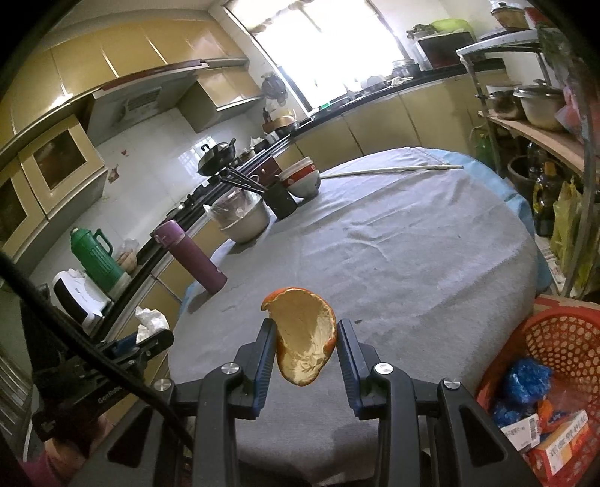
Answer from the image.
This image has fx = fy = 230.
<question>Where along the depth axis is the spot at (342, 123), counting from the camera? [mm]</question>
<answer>1374</answer>
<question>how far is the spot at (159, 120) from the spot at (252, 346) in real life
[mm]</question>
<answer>1916</answer>
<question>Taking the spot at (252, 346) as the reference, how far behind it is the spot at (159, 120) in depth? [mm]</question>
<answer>1135</answer>
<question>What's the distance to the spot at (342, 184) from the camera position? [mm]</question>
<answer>640</answer>
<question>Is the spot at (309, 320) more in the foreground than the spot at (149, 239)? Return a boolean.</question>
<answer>true</answer>
